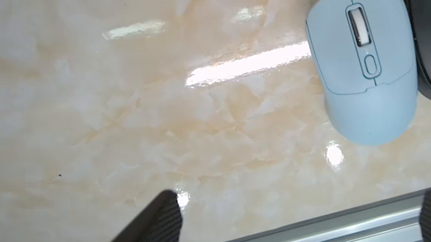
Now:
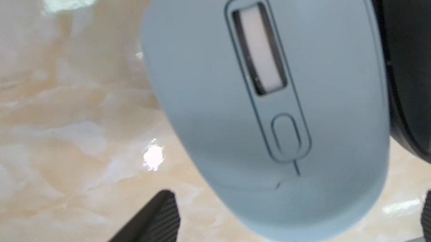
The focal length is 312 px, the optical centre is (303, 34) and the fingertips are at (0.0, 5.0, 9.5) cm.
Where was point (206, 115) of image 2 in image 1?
[335, 54]
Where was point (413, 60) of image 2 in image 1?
[426, 36]
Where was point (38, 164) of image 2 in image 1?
[228, 99]
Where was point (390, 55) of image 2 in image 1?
[415, 34]
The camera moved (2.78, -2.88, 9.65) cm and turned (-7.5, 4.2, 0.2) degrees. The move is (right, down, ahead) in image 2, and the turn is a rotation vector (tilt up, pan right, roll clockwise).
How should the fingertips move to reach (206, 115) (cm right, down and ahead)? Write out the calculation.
In image 1: (335, 54)
Lens distortion: small
With the camera's turn undone = (335, 54) rotated by (7.5, -4.2, -0.2) degrees = (312, 13)
Disparity in x = 312 - 206 = 106 px
Pixels from centre = 312 - 303 = 9 px
Depth = (focal length * move right - pixels from centre * move ahead) / disparity = (312 * 2.78 - 9 * 9.65) / 106 = (867.36 - 86.85) / 106 = 780.51 / 106 = 7.4 cm
Right of the camera = (x - centre x) * depth / focal length = (206 - 303) * 7.4 / 312 = -2.3 cm
Down from the camera = (y - centre y) * depth / focal length = (115 - 34) * 7.4 / 312 = 1.9 cm
Offset = (right, down, depth) - fingertips = (-2.3, 1.9, 7.4) - (0.0, 5.0, 9.5) = (-2.3, -3.1, -2.1) cm
Would closing now pinch that exact spot? no
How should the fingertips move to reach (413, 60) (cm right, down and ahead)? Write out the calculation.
In image 1: (426, 36)
Lens distortion: small
With the camera's turn undone = (426, 36) rotated by (7.5, -4.2, -0.2) degrees = (401, -5)
Disparity in y = -5 - 60 = -65 px
Pixels from centre = -5 - 34 = -39 px
Depth = (focal length * move down - pixels from centre * move ahead) / disparity = (312 * (-2.88) - (-39) * 9.65) / (-65) = (-898.56 - (-376.35)) / (-65) = -522.21 / (-65) = 8.0 cm
Right of the camera = (x - centre x) * depth / focal length = (413 - 303) * 8.0 / 312 = 2.8 cm
Down from the camera = (y - centre y) * depth / focal length = (60 - 34) * 8.0 / 312 = 0.7 cm
Offset = (right, down, depth) - fingertips = (2.8, 0.7, 8.0) - (0.0, 5.0, 9.5) = (2.8, -4.3, -1.5) cm
Would closing now pinch that exact spot? no
